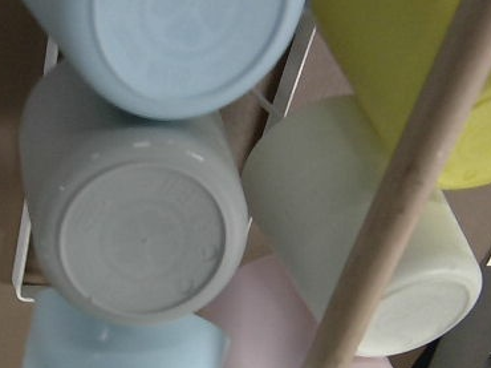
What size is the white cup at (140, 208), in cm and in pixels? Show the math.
Actual size ≈ 6.3 cm
Opposite edges: (22, 168), (244, 244)
Apparent size = sqrt((244 - 22)^2 + (244 - 168)^2) = 235 px
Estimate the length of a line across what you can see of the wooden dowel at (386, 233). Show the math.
Actual size ≈ 1.2 cm
Opposite edges: (364, 223), (406, 243)
Apparent size = sqrt((406 - 364)^2 + (243 - 223)^2) = 47 px
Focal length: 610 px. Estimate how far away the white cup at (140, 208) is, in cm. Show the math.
Distance = focal length * actual size / apparent size = 610 * 6.3 / 235 = 16.4 cm
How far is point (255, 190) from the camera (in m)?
0.239
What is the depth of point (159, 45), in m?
0.137
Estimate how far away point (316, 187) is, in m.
0.215
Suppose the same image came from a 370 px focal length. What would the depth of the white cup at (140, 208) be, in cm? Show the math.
Distance = focal length * actual size / apparent size = 370 * 6.3 / 235 = 9.9 cm
